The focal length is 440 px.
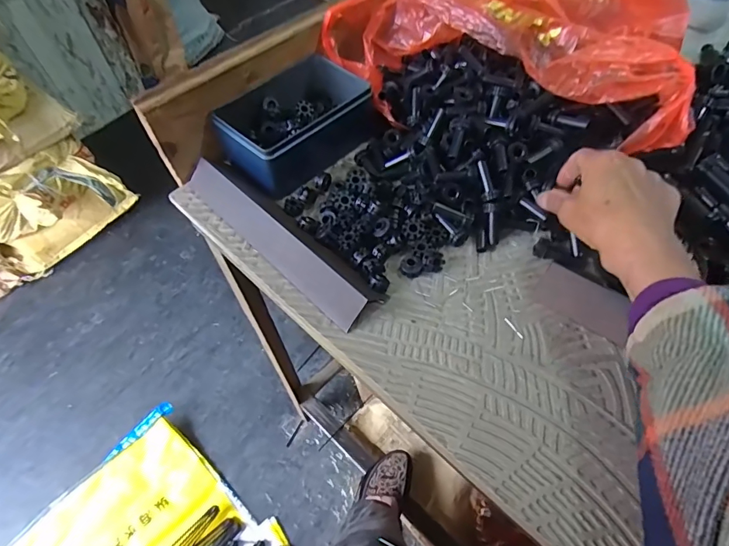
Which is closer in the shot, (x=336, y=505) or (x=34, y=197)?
(x=336, y=505)

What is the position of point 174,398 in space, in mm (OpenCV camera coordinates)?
(-510, 339, 1188)

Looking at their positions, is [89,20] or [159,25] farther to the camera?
[159,25]

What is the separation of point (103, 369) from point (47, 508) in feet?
1.175

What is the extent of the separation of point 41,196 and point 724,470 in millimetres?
1644

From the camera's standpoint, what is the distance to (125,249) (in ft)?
5.079

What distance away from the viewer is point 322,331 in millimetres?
364

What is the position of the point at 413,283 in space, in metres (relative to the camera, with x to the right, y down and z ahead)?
(0.043, 0.010, 0.390)

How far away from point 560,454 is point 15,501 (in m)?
1.328

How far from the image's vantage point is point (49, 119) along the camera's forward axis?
4.409 ft

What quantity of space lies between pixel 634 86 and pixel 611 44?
44 millimetres

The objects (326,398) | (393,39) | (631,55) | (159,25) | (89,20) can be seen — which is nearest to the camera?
(631,55)

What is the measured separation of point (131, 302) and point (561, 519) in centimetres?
141.5

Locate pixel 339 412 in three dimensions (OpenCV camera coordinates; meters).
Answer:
(-0.064, 0.363, 1.146)

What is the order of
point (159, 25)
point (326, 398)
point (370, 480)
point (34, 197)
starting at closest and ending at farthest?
point (370, 480)
point (326, 398)
point (34, 197)
point (159, 25)

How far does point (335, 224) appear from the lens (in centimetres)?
40.8

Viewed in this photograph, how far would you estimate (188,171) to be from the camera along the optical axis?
46.4cm

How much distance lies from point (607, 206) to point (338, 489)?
3.096 ft

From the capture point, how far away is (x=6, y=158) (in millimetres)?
1279

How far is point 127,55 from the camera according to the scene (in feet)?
6.150

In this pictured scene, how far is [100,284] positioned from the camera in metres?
1.505

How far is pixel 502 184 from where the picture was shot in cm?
40.0

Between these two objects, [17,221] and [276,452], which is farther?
[17,221]
